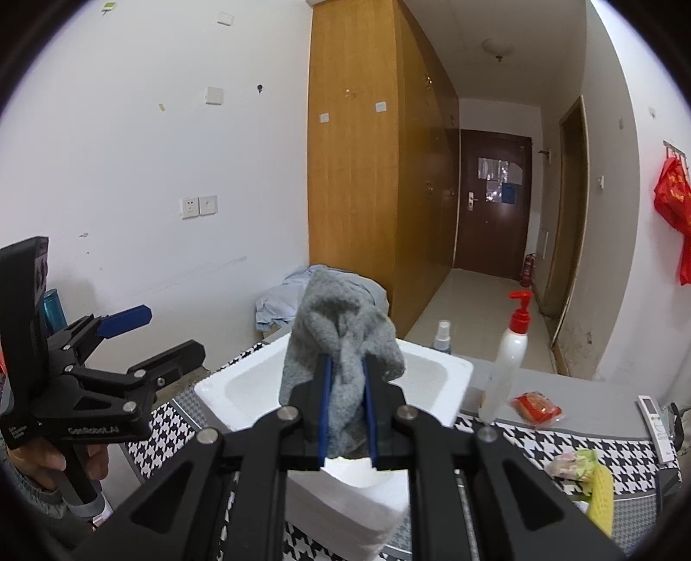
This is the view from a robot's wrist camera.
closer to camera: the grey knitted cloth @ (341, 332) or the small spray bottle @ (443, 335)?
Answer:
the grey knitted cloth
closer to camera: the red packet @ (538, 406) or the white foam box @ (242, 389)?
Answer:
the white foam box
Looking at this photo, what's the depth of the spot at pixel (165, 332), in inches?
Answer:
37.2 in
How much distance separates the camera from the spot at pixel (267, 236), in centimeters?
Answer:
137.1 cm
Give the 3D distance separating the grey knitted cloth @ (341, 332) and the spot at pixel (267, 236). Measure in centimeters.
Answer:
136.4 cm
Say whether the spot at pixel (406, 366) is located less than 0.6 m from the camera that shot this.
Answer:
yes
